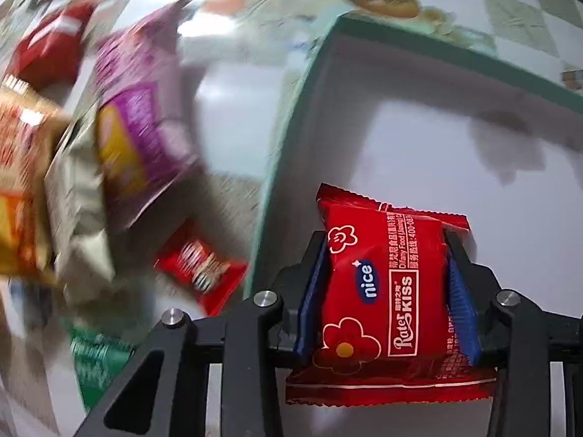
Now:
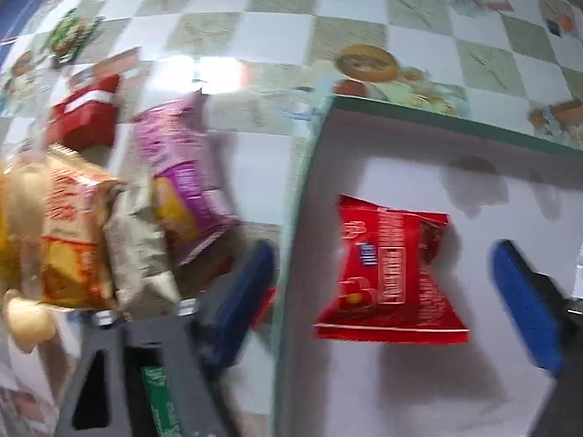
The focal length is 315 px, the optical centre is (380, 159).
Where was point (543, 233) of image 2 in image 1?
[581, 210]
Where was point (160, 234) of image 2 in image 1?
[99, 180]
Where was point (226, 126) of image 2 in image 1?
[206, 55]
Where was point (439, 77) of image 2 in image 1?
[464, 22]
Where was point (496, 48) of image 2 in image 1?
[524, 3]
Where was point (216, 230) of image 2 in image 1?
[171, 179]
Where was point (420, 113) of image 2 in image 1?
[445, 48]
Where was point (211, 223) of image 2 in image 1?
[164, 167]
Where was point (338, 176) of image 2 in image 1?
[341, 119]
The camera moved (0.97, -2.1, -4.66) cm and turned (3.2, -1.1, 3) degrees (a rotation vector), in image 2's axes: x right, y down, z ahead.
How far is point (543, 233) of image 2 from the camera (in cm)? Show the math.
Same point in image 1: (581, 210)
Lens distortion: too large to triangulate
Depth ≈ 21.4 cm
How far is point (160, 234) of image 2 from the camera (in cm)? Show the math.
Same point in image 1: (99, 180)
Lens distortion: too large to triangulate
Depth ≈ 13.6 cm
